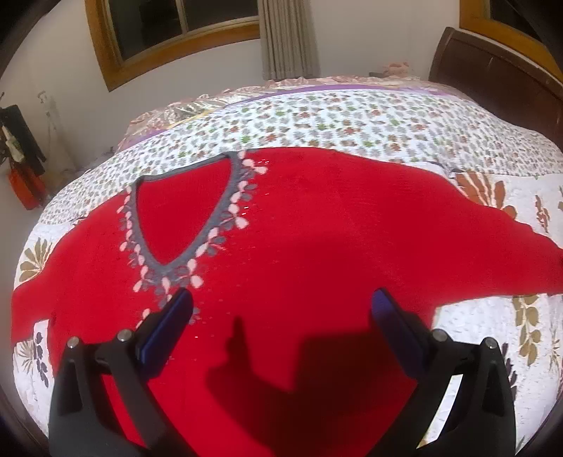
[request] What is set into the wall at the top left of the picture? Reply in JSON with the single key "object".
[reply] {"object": "wood-framed window"}
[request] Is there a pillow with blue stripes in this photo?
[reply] No, there isn't one.
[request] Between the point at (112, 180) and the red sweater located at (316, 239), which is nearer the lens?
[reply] red sweater located at (316, 239)
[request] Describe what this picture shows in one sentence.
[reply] A red long-sleeved top with a grey patterned neckline is spread out on a bed with a floral cover, with dark gripper fingers reaching in from the bottom edge.
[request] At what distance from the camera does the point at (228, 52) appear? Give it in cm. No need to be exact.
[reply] 120
